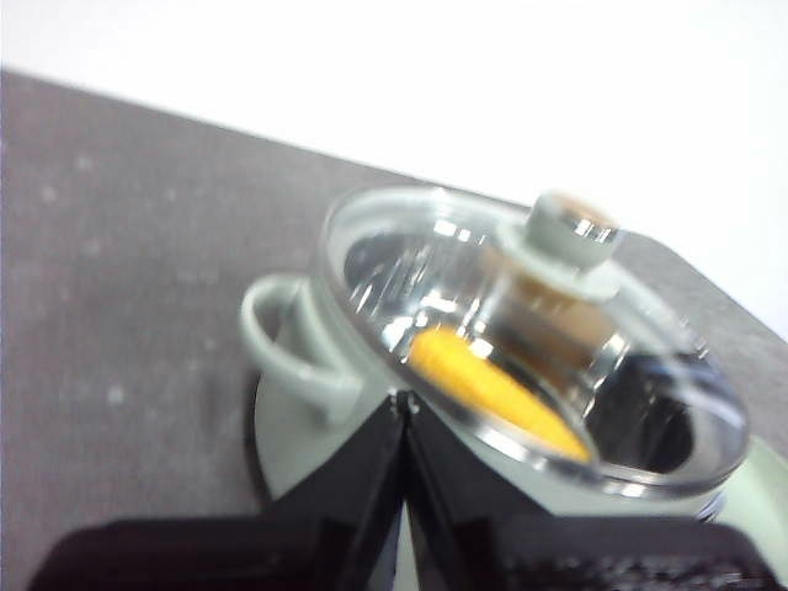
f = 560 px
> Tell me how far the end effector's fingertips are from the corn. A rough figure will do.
20 cm.
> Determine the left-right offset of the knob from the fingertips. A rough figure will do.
8 cm to the right.
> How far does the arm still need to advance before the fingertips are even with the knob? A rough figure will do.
14 cm.
